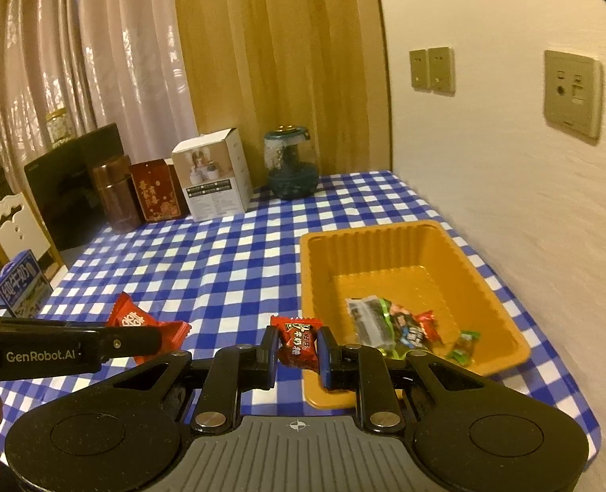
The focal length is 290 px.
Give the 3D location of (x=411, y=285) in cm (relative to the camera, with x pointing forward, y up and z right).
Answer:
(40.6, -5.6, 15.6)

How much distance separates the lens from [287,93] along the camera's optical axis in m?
0.677

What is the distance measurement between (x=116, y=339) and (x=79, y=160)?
950 mm

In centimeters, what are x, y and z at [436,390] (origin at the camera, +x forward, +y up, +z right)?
(6.4, -3.6, 3.4)

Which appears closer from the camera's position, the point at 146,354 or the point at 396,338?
the point at 146,354

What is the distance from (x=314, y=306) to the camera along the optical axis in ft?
1.018

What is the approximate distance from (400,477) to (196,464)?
0.036 meters

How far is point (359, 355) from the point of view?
0.087 meters

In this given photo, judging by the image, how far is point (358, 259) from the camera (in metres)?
0.440

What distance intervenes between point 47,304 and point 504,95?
898mm

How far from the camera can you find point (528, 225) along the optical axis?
313 mm

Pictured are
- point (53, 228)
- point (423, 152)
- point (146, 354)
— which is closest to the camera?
point (146, 354)

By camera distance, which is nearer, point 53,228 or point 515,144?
point 515,144

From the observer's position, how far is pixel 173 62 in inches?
49.21

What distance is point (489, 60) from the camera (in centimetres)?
30.0

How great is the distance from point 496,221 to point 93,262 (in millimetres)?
818

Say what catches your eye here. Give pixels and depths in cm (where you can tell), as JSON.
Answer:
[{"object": "small dark-red candy", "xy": [298, 339], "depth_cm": 13.5}, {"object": "blue milk carton", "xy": [20, 285]}]

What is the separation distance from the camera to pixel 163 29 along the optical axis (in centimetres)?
113.9
